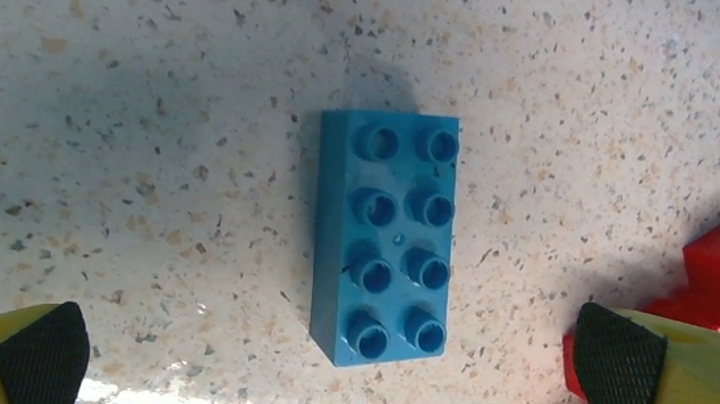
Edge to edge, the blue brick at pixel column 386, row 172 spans 3.6 cm.
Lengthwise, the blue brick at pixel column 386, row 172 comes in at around 6.1 cm.
